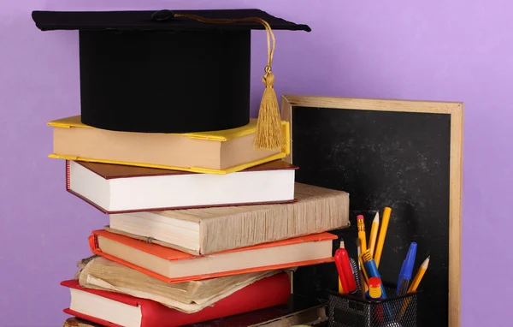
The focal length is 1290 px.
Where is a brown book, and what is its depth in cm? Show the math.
Pixel: (238, 222)
Opposite edges: (109, 229), (348, 211)
Size in pixels = √((348 − 109)² + (229 − 211)²) = 240 px
Physical size ≈ 23.8 cm
Distance from the camera = focal length × physical size / size in pixels = 1290 × 23.8 / 240 = 127.9 cm
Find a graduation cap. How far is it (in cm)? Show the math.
Pixel: (171, 68)
Opposite edges: (35, 22), (271, 84)
Size in pixels = √((271 − 35)² + (84 − 22)²) = 244 px
Physical size ≈ 23.8 cm
Distance from the camera = focal length × physical size / size in pixels = 1290 × 23.8 / 244 = 125.8 cm
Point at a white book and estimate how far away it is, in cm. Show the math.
Pixel: (177, 186)
Opposite edges: (67, 187), (293, 186)
Size in pixels = √((293 − 67)² + (187 − 186)²) = 226 px
Physical size ≈ 22.4 cm
Distance from the camera = focal length × physical size / size in pixels = 1290 × 22.4 / 226 = 127.9 cm
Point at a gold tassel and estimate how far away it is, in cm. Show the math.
Pixel: (268, 98)
Opposite edges: (234, 19), (280, 147)
Size in pixels = √((280 − 234)² + (147 − 19)²) = 136 px
Physical size ≈ 13.3 cm
Distance from the camera = focal length × physical size / size in pixels = 1290 × 13.3 / 136 = 126.2 cm
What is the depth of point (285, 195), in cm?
130.9
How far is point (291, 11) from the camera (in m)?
1.472
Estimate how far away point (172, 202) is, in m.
1.274
